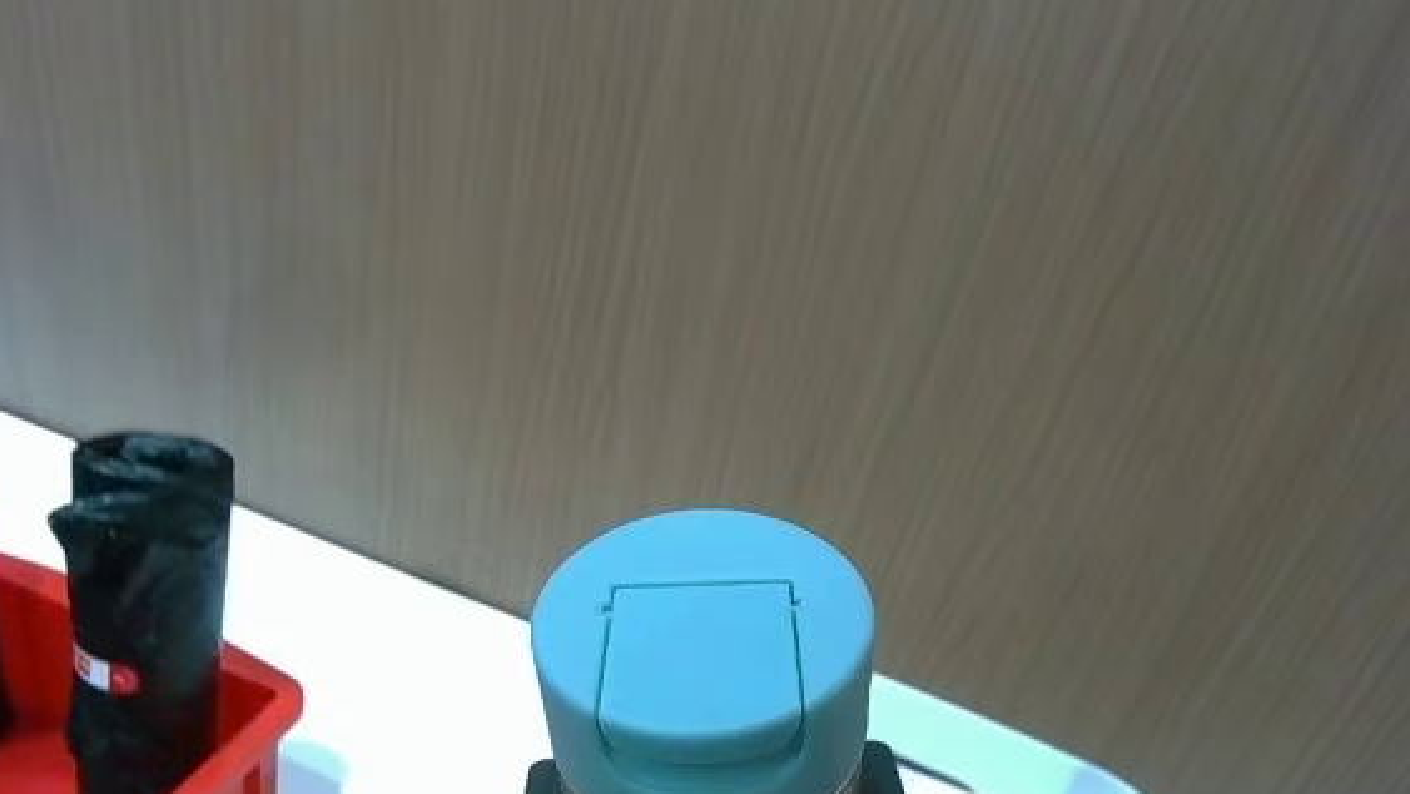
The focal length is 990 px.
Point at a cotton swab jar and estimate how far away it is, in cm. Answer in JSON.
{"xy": [702, 639], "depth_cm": 12.2}
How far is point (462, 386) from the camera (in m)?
0.49
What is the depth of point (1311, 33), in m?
0.32
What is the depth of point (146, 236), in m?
0.51
